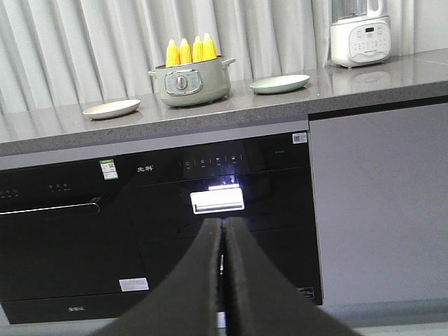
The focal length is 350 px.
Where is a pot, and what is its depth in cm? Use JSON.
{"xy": [194, 83], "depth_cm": 106.2}
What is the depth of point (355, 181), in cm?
102.3
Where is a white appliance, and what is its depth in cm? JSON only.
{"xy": [360, 28], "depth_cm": 125.6}
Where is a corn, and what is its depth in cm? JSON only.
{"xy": [173, 59], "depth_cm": 118.8}
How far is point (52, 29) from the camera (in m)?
1.576
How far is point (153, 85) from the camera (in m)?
1.629
